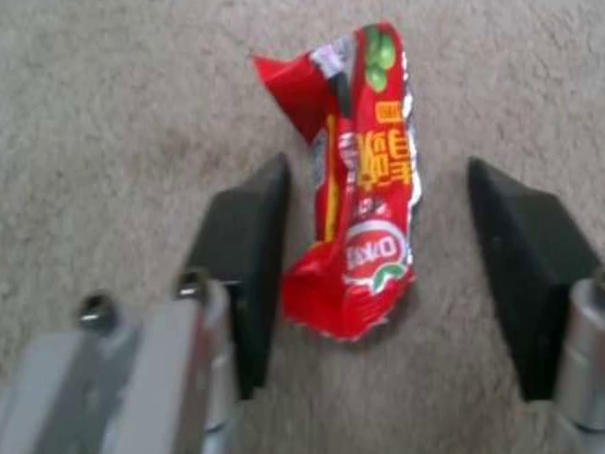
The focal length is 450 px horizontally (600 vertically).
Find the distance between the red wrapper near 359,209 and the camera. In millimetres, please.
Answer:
about 114 mm
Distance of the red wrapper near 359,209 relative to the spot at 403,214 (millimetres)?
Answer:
about 12 mm
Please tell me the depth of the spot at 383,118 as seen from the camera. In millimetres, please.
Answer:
about 121 mm
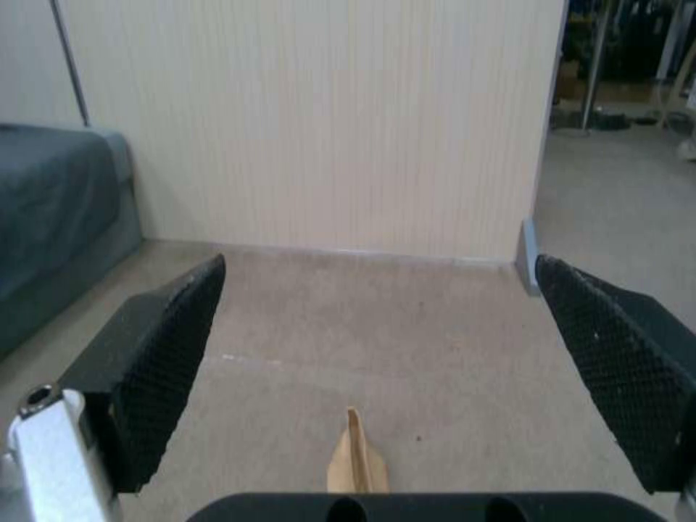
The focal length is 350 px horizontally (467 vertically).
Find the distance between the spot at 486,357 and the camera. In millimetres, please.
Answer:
about 784 mm
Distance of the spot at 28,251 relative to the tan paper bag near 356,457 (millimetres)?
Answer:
about 807 mm
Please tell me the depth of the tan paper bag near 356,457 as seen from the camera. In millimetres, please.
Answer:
about 558 mm
